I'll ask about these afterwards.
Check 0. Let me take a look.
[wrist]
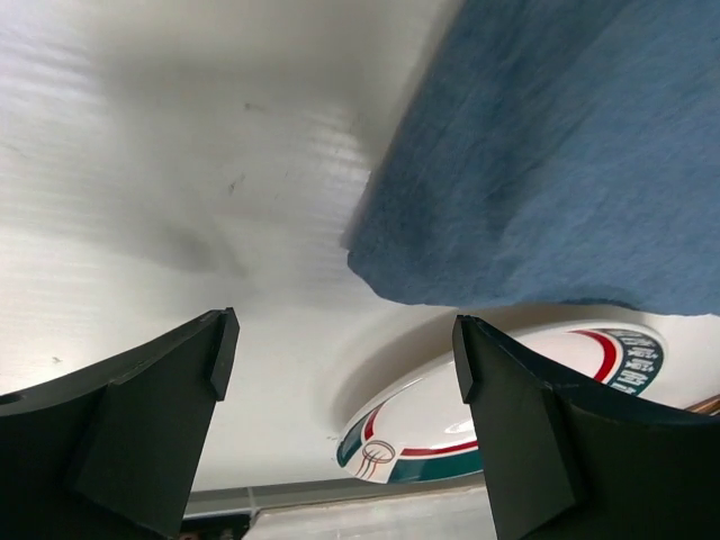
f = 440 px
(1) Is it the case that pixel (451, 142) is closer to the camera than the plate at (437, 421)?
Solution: yes
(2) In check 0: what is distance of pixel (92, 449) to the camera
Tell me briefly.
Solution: Close to 0.077 metres.
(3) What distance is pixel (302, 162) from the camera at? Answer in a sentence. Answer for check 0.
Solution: I'd say 0.131 metres.
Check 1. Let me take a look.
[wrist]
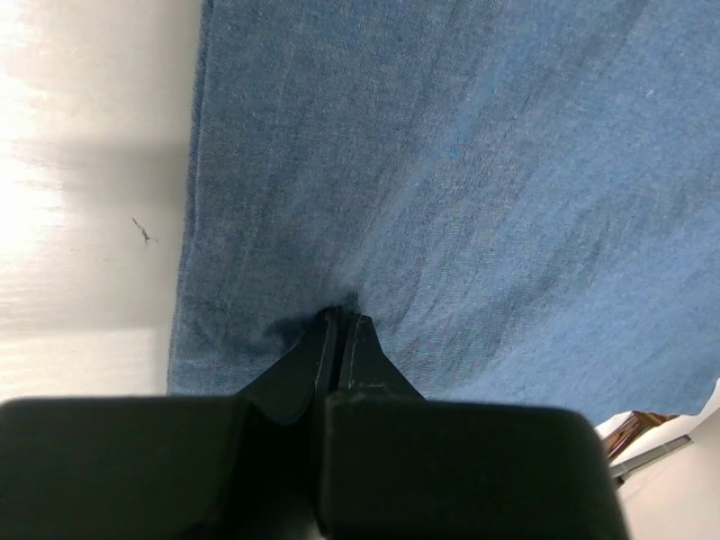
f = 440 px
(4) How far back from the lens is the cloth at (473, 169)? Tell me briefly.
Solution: 0.133 metres or so.
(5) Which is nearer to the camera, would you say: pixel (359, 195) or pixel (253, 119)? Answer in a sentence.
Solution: The closer one is pixel (253, 119).
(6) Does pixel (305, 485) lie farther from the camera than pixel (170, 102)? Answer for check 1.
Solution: no
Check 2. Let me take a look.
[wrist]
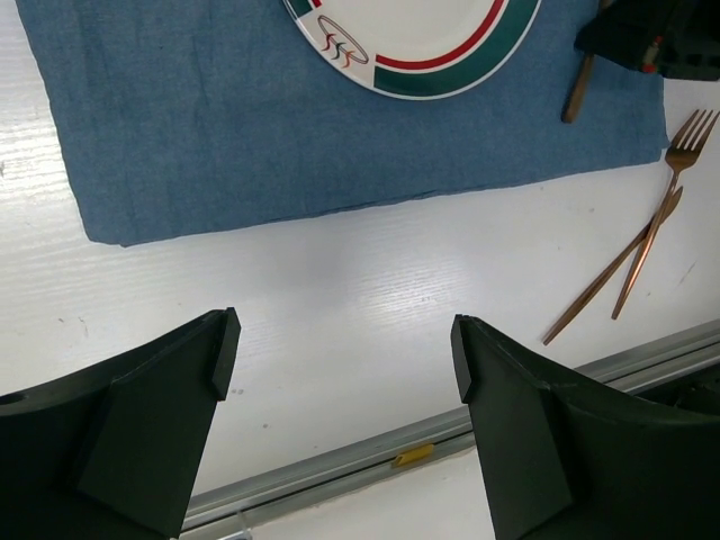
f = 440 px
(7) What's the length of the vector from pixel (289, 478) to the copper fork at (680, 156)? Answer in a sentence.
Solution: I get 0.472 metres.
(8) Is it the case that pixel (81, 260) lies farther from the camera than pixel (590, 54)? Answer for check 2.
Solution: no
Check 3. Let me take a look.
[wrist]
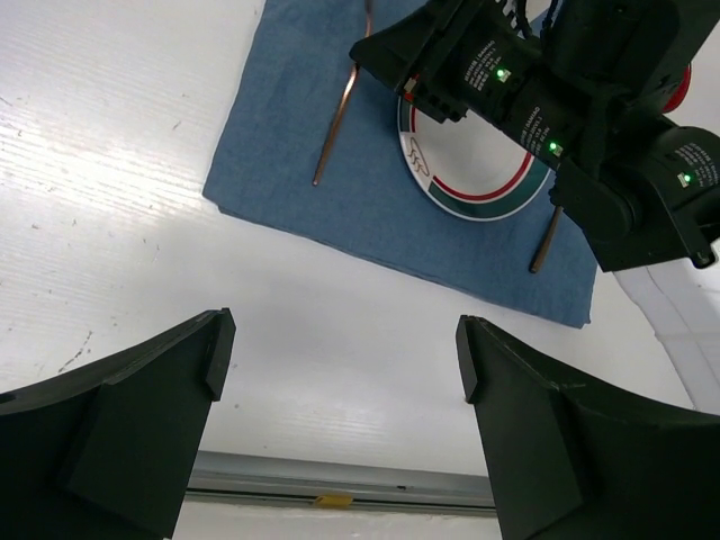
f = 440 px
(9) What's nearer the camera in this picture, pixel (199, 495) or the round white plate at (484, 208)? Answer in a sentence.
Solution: That would be pixel (199, 495).
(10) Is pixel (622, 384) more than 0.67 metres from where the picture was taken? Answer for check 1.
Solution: no
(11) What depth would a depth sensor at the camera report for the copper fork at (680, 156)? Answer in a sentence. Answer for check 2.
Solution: I'd say 0.420 metres.
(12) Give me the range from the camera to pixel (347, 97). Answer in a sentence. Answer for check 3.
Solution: It's about 0.407 metres away.
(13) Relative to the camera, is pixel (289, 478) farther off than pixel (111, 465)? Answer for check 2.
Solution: yes
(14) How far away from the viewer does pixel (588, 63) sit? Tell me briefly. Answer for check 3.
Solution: 0.238 metres.
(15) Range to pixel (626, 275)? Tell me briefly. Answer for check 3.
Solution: 0.272 metres.
